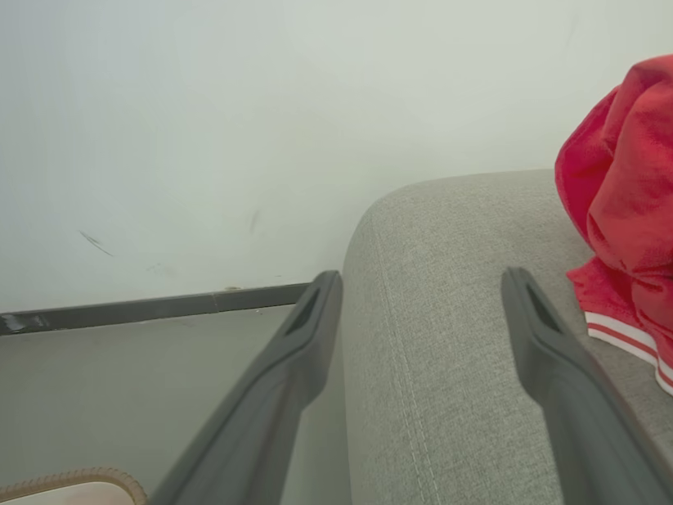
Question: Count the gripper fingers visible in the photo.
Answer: There are two gripper fingers.

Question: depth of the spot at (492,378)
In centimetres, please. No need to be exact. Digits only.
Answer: 21

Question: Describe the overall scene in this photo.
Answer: A piece of grey upholstered furniture stands against a pale, slightly scuffed wall, with a crumpled red garment with white-striped trim lying on it. To its left is a grey floor with a dark skirting strip along the wall, and part of a pale item with a brown stitched edge shows in the bottom left corner. Two dark gripper fingers reach in from the bottom.

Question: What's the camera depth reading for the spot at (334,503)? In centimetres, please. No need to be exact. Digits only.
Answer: 51

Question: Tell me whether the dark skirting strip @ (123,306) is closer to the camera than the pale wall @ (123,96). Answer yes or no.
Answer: No.

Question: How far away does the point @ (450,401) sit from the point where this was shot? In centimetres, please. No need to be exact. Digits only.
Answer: 21

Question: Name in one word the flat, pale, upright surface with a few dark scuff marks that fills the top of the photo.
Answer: Wall

